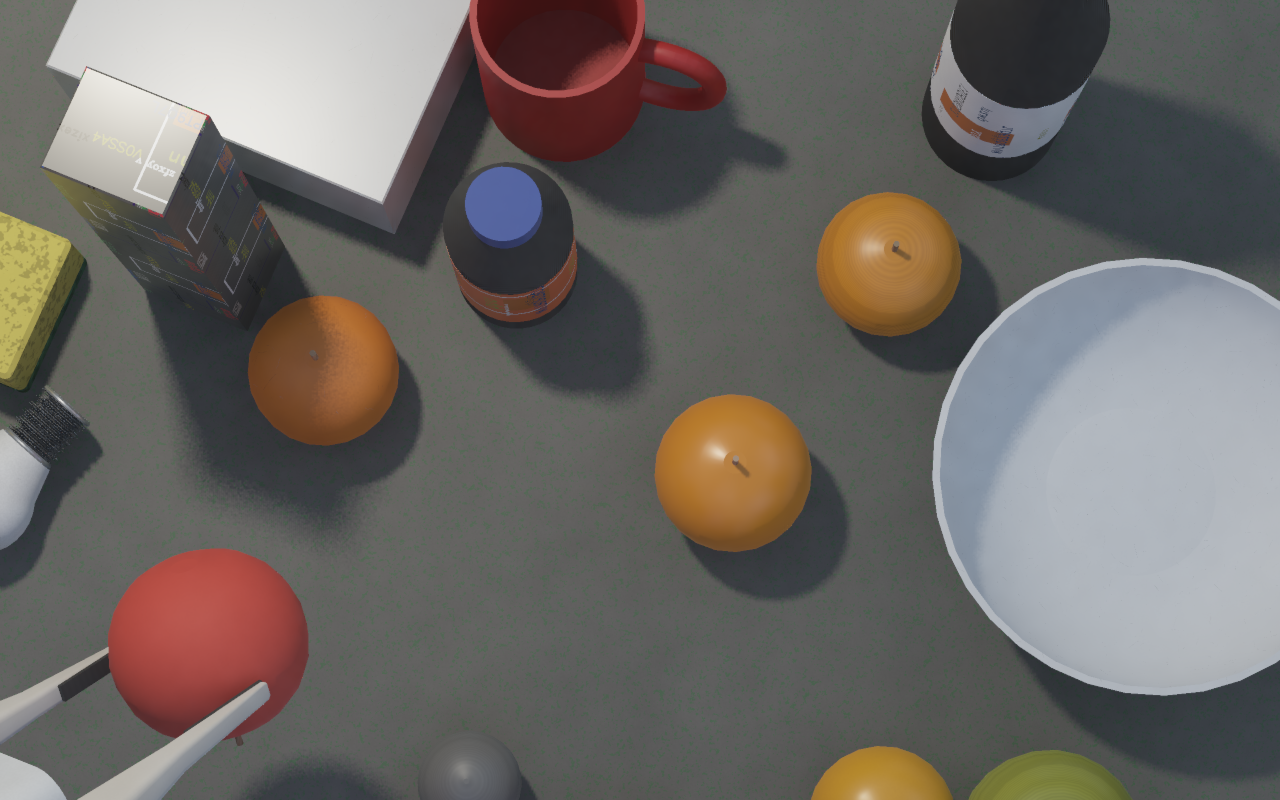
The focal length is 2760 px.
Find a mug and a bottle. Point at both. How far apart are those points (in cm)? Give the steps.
Mug: pixel (573, 60), depth ~ 121.0 cm
Bottle: pixel (511, 244), depth ~ 108.7 cm
Difference across the image ~ 9.0 cm
Depth difference = 121.0 - 108.7 = 12.3 cm
Distance = sqrt(difference across the image**2 + depth difference**2) = sqrt(9.0**2 + 12.3**2) = 15.2 cm
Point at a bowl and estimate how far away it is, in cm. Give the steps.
Pixel: (1122, 475)
Opposite edges: (1106, 262), (1106, 687)
Size in the image = 687 - 262 = 425 px
Physical size ~ 17.5 cm
Depth = focal length * physical size / size in the image = 2760 * 17.5 / 425 = 113.6 cm
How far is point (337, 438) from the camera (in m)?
1.15
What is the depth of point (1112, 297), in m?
1.16
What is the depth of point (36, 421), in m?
1.16
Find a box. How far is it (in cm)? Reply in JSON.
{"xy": [164, 197], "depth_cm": 98.7}
